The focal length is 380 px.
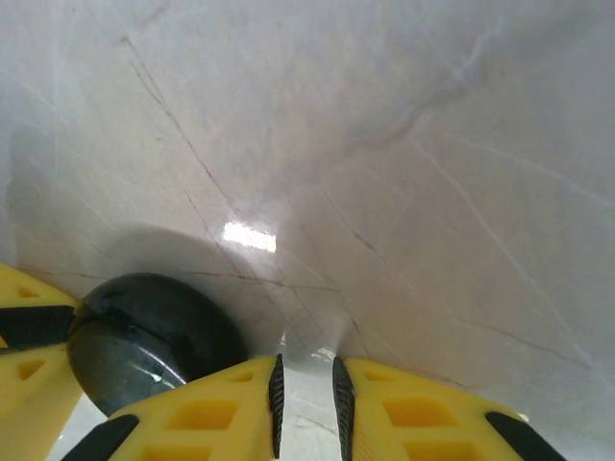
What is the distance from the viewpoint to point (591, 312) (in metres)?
0.065

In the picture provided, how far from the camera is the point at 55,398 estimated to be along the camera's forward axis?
9.9 cm

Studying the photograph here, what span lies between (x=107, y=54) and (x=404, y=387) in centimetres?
8.7

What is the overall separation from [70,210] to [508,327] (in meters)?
0.108

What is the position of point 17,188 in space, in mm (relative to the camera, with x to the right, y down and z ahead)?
(-79, -12, 103)

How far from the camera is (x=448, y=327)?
7.6 centimetres

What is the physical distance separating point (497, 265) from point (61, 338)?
0.113 metres

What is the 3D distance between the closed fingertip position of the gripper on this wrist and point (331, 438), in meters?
0.027

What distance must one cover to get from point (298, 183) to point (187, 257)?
37 millimetres

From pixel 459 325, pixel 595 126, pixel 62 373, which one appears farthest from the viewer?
pixel 62 373

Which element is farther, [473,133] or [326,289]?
[326,289]

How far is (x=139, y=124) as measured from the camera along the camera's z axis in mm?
79

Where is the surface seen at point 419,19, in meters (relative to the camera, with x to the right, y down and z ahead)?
(0.017, -0.031, 0.054)

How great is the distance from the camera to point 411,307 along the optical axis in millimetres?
77

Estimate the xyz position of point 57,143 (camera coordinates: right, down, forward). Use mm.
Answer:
(-59, -21, 90)

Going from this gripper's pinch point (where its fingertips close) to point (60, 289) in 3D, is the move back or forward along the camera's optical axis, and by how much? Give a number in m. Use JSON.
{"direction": "forward", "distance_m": 0.025}

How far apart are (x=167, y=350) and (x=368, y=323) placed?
0.045 meters

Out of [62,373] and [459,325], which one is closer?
[459,325]

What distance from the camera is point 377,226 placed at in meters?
0.071

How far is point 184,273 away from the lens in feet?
0.312

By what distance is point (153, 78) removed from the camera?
74mm

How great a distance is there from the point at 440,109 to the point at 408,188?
0.046 feet

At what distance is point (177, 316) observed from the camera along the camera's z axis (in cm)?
8.6

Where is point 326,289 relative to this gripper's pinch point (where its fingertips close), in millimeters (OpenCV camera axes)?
(4, -23, -11)

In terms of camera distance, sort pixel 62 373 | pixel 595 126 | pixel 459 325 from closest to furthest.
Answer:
pixel 595 126, pixel 459 325, pixel 62 373

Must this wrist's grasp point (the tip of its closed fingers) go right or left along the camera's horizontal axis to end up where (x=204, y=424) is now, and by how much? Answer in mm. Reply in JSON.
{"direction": "left", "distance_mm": 20}

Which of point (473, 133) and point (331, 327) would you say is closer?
point (473, 133)
